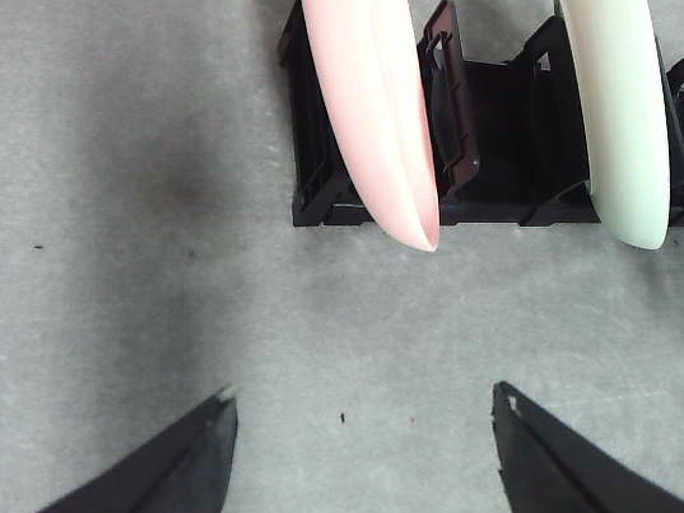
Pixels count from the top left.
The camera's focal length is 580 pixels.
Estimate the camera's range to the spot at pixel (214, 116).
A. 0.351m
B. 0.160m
A

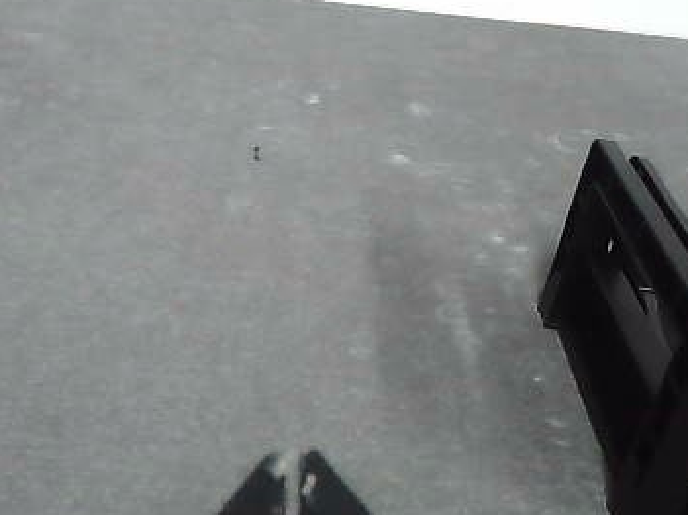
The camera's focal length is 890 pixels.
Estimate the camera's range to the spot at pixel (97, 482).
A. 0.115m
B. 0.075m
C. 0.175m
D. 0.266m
D

